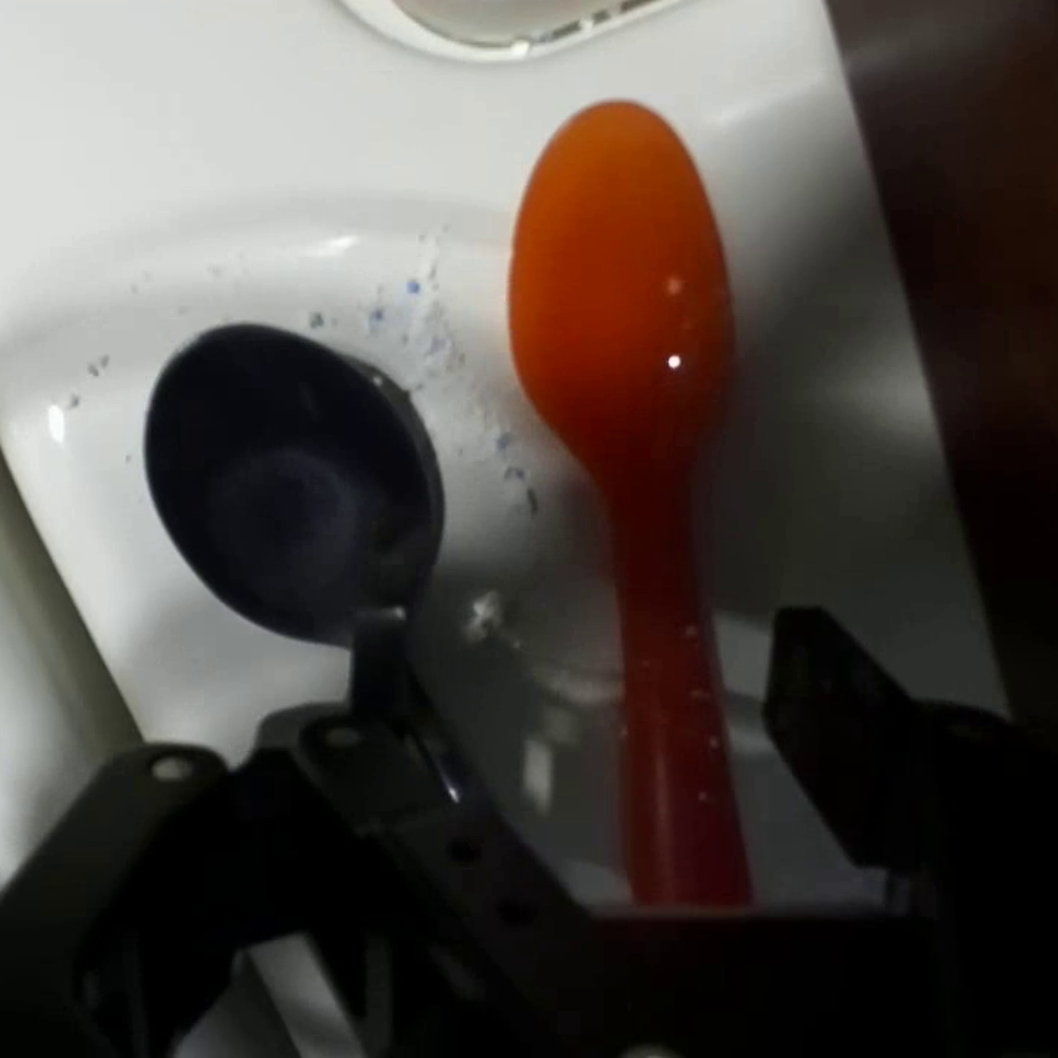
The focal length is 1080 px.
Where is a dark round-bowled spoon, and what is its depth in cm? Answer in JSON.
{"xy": [290, 485], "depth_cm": 15.5}
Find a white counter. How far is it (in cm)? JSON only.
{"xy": [113, 134], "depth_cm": 16.8}
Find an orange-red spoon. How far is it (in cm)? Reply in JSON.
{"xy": [620, 279], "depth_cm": 14.9}
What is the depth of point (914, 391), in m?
0.170
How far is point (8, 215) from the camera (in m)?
0.168
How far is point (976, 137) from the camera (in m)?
0.132
